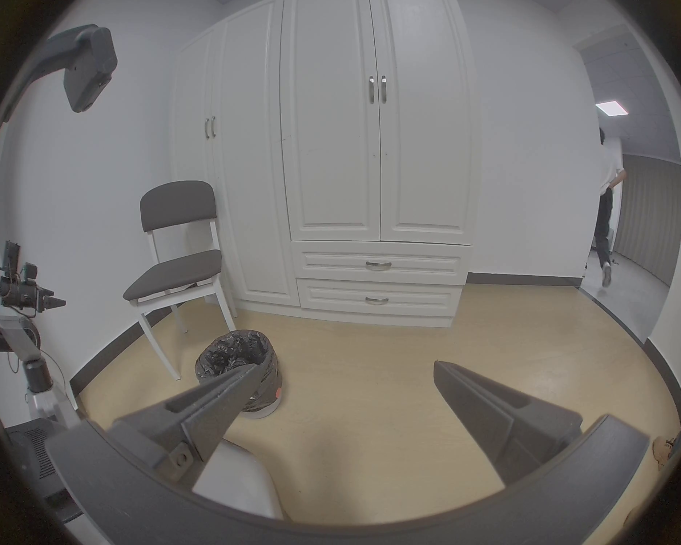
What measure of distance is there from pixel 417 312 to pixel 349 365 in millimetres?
411

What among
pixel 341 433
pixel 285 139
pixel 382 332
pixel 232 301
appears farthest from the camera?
pixel 232 301

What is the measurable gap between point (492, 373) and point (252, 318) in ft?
4.059

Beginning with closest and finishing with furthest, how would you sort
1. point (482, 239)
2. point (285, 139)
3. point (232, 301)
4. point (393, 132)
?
1. point (393, 132)
2. point (285, 139)
3. point (232, 301)
4. point (482, 239)

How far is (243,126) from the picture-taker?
2.163 ft

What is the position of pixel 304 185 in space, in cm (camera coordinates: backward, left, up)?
(-73.2, 15.0, 35.9)

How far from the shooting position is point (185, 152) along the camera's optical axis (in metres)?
0.749

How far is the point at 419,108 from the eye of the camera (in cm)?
52.3

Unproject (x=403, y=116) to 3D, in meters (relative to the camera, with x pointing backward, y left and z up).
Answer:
(-0.550, -0.229, 0.574)

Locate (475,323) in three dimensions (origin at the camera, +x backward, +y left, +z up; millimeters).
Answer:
(-885, -743, -279)

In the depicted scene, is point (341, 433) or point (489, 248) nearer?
point (341, 433)

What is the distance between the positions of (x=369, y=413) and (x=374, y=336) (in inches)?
15.34

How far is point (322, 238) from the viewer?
2.658 feet

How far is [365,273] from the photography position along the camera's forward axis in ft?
2.703

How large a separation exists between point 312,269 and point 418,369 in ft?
2.082

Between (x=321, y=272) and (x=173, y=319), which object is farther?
(x=173, y=319)

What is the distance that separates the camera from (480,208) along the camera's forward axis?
1.065 m

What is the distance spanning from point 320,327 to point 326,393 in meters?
0.388

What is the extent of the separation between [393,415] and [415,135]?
0.979 meters

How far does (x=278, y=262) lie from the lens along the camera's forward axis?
90.7 cm

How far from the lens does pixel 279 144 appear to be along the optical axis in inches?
26.61

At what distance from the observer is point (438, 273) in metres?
0.754

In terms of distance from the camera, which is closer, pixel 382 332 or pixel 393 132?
pixel 393 132
